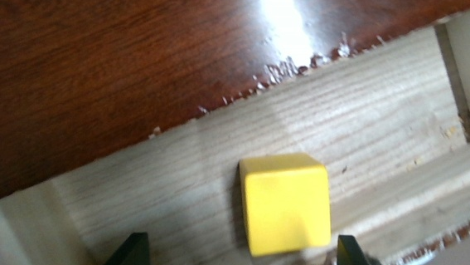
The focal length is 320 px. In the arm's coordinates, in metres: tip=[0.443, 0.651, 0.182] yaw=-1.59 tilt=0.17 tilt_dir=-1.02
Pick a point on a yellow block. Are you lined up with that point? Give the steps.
Yellow block: pixel (284, 187)
Where the gripper would land: (242, 224)
Gap right in the picture ≈ 0.024 m
Gap up in the picture ≈ 0.023 m
Picture right, in the arm's axes = (cos(yaw), sin(yaw)) = (cos(-1.59), sin(-1.59)) = (-0.019, -1.000)
Picture up, in the arm's axes = (-sin(yaw), cos(yaw)) = (1.000, -0.019)
Move = gap right × picture right + gap up × picture up = 0.024 × (-0.019, -1.000) + 0.023 × (1.000, -0.019) = (0.023, -0.024) m
Goal = tip + move = (0.443, 0.651) + (0.023, -0.024) = (0.466, 0.627) m
Distance to move = √(0.023² + (-0.024)²) = 0.033 m
Lined up (within 0.02 m)? 0.033 ≥ 0.02, so no
